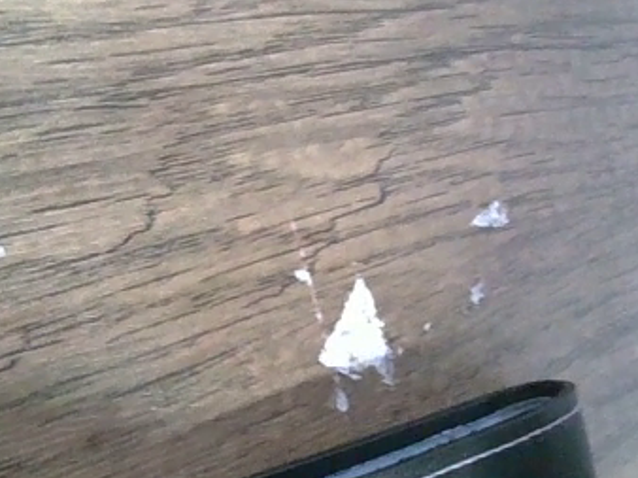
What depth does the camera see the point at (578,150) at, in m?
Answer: Approximately 0.171 m
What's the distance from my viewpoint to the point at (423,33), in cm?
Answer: Approximately 14.7 cm
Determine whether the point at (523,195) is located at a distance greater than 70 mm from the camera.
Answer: Yes
